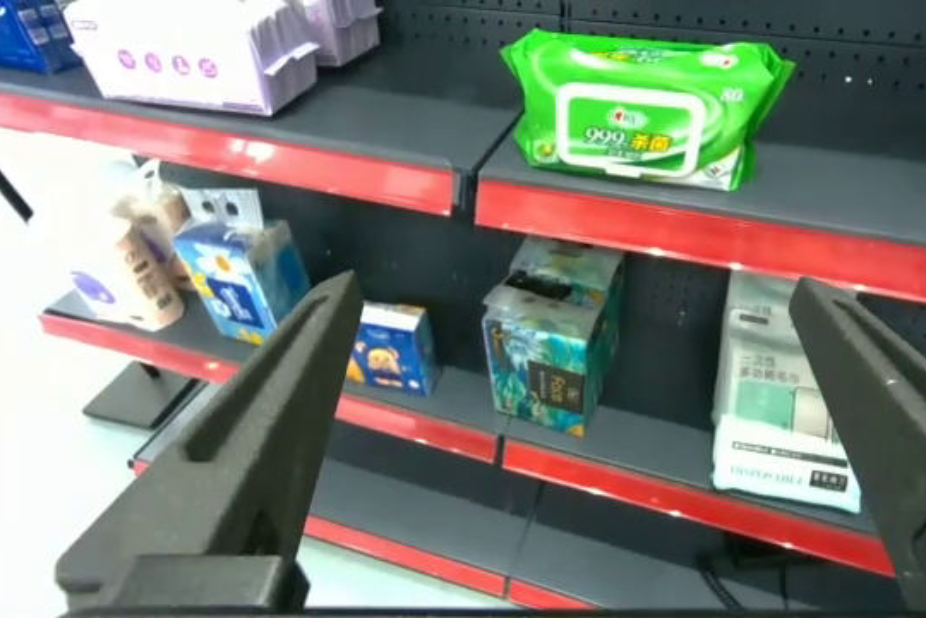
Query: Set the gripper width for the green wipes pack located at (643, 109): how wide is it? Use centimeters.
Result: It measures about 10.3 cm.
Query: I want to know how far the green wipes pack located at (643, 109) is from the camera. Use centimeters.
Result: It's 43.0 cm away.
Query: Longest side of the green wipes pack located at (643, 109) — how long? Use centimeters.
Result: That's around 18.6 cm.
